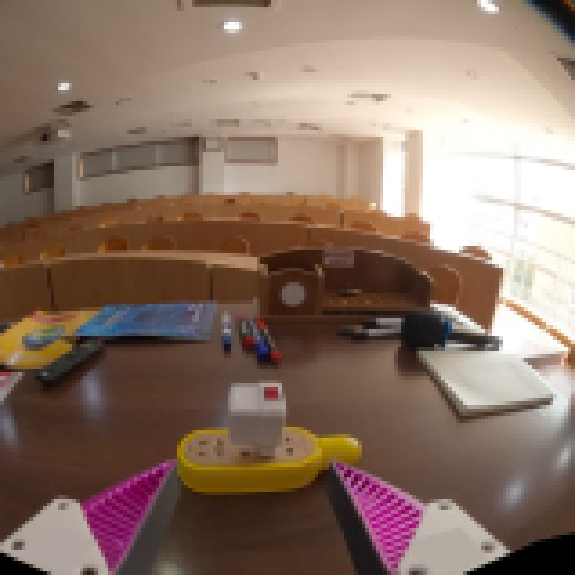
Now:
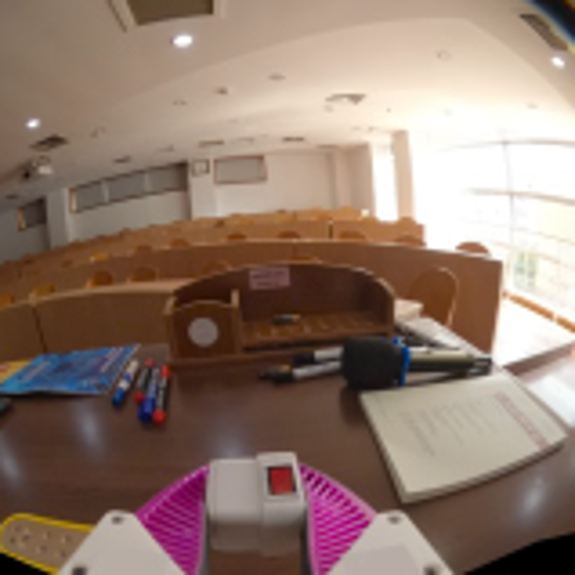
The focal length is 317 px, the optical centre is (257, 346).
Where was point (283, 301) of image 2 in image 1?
[345, 279]
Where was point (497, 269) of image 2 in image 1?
[498, 274]
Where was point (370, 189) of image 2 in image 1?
[379, 183]
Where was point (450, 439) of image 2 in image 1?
[482, 383]
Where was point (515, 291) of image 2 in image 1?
[511, 297]
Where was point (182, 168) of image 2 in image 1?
[194, 143]
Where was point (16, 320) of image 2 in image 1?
[27, 279]
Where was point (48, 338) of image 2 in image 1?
[59, 297]
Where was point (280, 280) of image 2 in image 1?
[347, 261]
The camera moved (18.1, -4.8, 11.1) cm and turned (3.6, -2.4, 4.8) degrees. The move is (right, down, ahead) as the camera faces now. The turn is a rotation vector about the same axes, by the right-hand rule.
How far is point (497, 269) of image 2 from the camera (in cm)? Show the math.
Same point in image 1: (498, 274)
Lens distortion: too large to triangulate
Depth by eye ~ 172.8 cm
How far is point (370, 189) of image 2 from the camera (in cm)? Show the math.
Same point in image 1: (379, 183)
Lens distortion: too large to triangulate
Depth by eye ~ 568.3 cm
